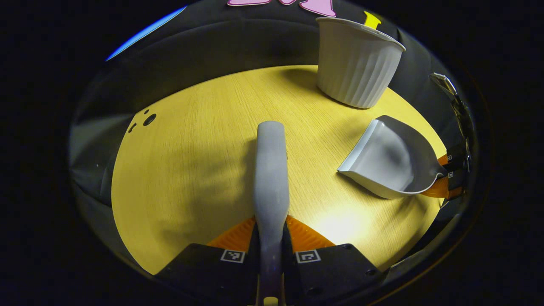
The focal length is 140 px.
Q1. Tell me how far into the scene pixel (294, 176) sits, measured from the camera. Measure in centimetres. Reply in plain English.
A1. Its depth is about 19.1 centimeters.

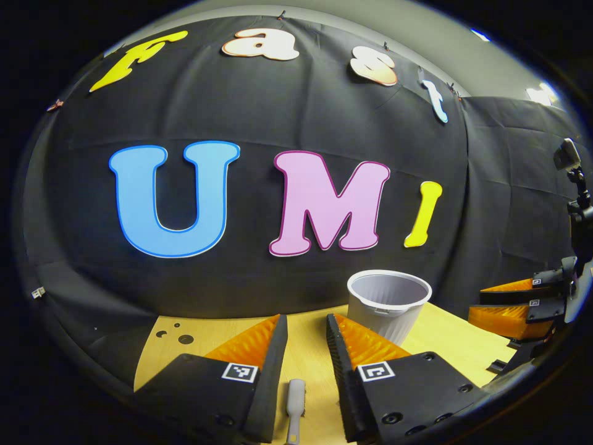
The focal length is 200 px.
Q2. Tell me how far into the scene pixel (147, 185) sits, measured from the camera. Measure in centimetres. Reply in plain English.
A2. Its depth is about 36.2 centimeters.

